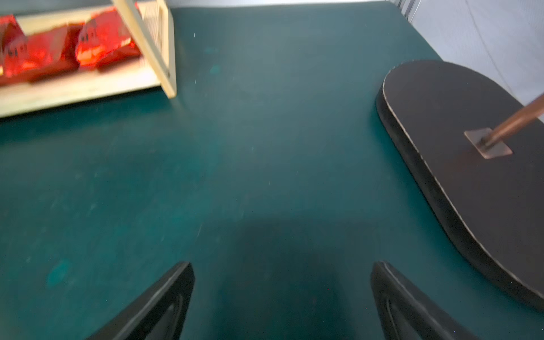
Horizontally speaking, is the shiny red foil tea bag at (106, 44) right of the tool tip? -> No.
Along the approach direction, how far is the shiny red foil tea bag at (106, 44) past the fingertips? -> 0.180 metres.
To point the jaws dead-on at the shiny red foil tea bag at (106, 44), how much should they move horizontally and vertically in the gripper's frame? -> Left by 0.189 metres, up by 0.107 metres.
